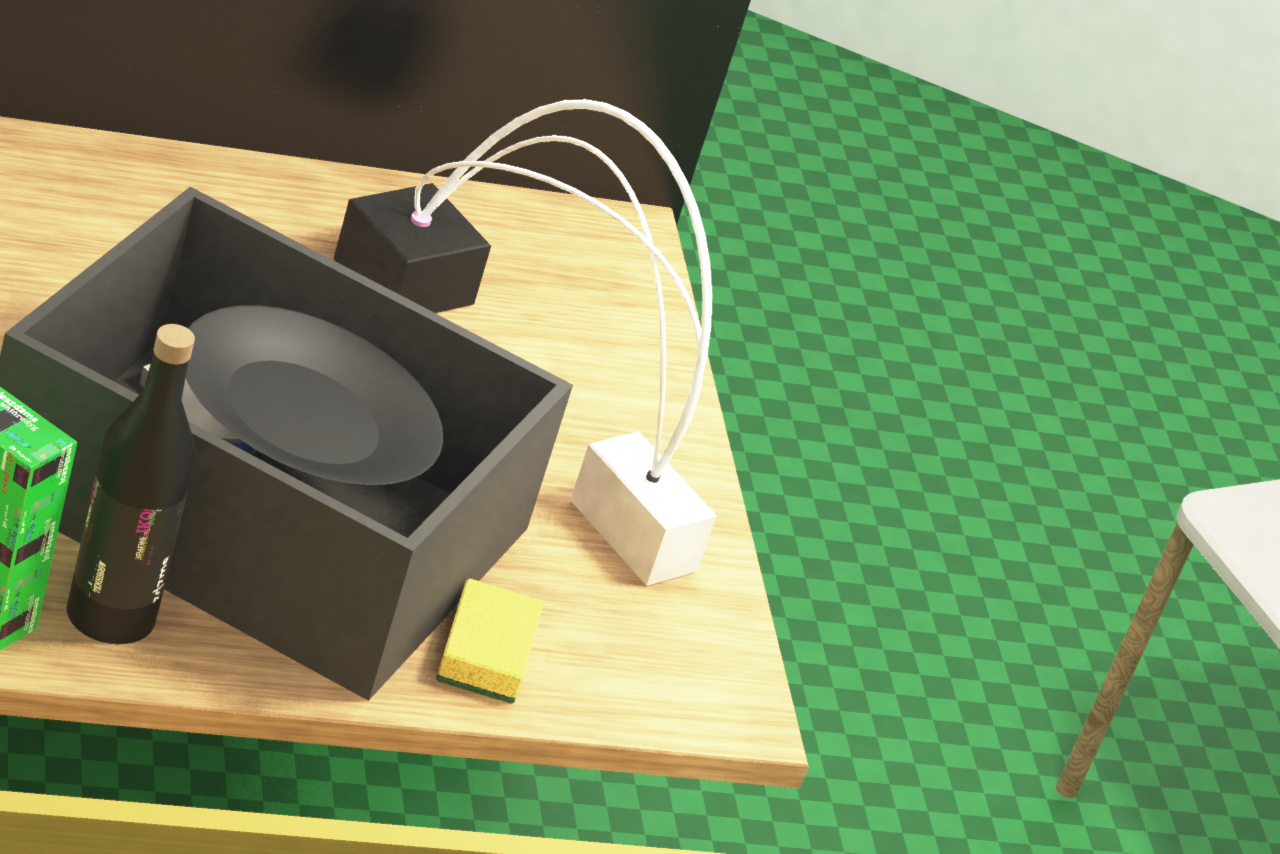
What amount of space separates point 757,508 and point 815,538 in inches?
3.35

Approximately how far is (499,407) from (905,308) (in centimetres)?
198.5

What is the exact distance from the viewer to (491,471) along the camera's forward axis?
3085 mm

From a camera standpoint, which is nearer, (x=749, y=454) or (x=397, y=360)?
(x=397, y=360)

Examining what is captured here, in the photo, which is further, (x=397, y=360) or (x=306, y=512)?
(x=397, y=360)

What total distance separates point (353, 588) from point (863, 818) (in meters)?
1.41

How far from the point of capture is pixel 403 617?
119.96 inches

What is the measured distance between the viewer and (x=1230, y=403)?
17.005 feet

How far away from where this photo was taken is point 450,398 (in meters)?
3.26

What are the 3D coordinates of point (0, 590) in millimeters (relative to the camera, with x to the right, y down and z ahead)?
(-519, 133, 2956)

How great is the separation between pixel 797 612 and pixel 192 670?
5.314ft

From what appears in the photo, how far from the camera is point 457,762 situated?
4186mm

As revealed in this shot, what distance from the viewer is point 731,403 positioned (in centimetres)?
486.9

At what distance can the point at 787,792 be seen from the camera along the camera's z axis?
4.29 m

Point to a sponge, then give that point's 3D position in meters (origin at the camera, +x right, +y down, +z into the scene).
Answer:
(490, 641), at (-0.128, 0.184, 3.123)

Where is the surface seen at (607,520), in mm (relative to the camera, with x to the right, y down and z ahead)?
(-30, 85, 3313)

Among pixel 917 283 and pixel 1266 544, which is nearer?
pixel 1266 544

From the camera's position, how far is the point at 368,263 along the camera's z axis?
3503 mm
